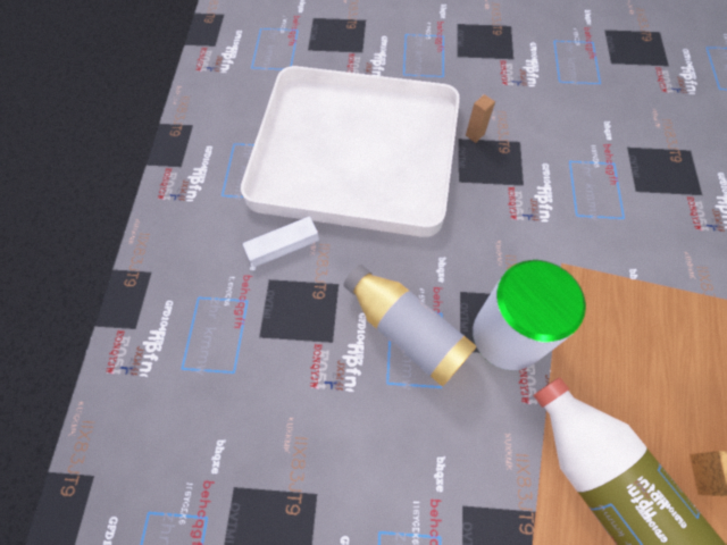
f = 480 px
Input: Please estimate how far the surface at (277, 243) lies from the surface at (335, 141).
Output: 16.5 cm.
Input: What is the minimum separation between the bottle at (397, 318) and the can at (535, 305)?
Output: 0.8 cm.
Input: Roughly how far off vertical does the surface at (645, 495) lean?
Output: 82 degrees.
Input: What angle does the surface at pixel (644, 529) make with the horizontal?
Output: 36 degrees.
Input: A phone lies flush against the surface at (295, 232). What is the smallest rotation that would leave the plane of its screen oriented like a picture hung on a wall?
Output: 90 degrees.
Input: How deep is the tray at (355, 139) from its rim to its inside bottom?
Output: 2.1 cm.
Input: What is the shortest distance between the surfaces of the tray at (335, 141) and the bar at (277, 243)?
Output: 0.5 cm.
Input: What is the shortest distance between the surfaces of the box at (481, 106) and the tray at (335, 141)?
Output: 1.5 cm.
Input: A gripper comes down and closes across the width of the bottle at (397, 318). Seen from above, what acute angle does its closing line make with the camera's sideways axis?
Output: 46 degrees.
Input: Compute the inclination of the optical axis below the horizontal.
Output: 66 degrees.
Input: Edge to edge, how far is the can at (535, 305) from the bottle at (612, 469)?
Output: 2.3 cm.
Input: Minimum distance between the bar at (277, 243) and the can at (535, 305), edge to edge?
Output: 19.4 cm.
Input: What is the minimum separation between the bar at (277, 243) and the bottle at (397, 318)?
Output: 6.8 cm.
